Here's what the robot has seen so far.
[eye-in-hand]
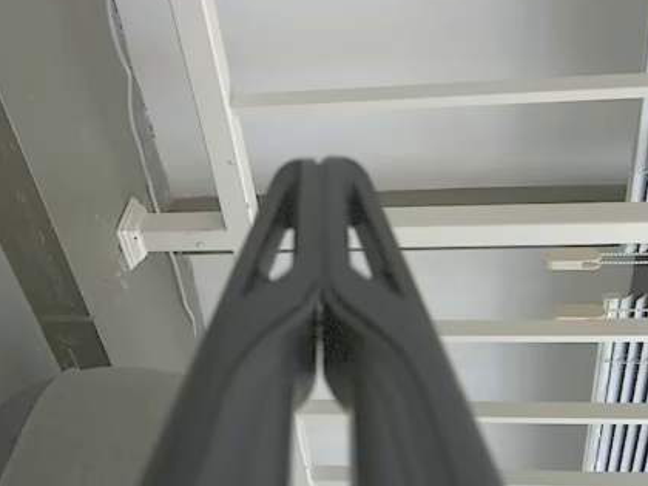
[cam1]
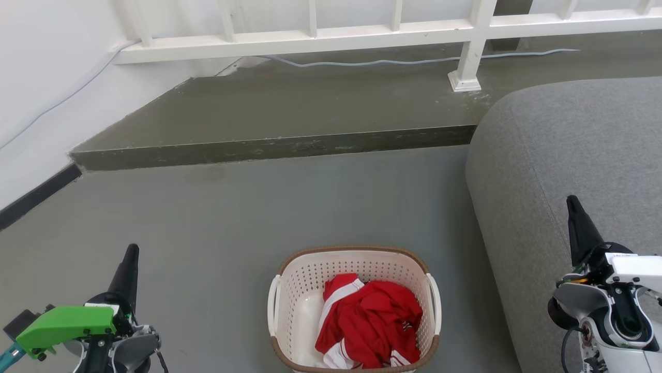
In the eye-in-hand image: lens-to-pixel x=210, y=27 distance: 79 cm
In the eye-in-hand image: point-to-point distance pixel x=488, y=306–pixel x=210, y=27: 70 cm
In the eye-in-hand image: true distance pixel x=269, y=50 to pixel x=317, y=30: 8 cm
